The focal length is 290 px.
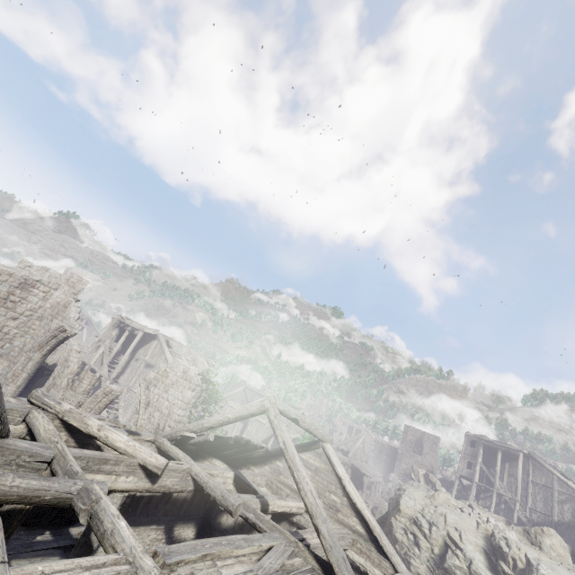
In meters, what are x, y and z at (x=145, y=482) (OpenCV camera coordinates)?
(-4.27, 5.86, 8.62)

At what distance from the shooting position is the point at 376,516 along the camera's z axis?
117 feet

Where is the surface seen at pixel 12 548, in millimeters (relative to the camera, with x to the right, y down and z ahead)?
(-7300, 6919, 7621)

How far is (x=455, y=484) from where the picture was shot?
38.9m

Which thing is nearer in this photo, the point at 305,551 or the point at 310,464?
the point at 305,551

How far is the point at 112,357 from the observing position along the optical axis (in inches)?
1201

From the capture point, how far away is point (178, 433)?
1091 cm

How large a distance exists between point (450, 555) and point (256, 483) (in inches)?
487

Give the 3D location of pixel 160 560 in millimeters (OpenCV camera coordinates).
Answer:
(-2138, 4587, 4836)

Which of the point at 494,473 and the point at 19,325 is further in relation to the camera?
the point at 494,473

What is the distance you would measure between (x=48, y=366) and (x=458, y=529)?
41.8 m

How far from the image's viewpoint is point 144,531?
11.7 metres

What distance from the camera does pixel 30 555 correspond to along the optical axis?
7.70 meters

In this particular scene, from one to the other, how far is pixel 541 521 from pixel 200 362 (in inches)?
1696

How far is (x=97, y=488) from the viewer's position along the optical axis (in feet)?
19.5

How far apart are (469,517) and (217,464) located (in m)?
16.7

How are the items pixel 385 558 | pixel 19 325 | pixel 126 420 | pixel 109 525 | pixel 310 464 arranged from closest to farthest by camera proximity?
pixel 109 525, pixel 385 558, pixel 310 464, pixel 19 325, pixel 126 420

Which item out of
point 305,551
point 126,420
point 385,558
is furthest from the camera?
point 126,420

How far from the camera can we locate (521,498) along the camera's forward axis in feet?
114

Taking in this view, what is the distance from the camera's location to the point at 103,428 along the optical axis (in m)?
8.74

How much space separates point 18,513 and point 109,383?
25.2 m

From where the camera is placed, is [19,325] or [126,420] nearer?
[19,325]

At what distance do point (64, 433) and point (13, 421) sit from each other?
1.48 metres
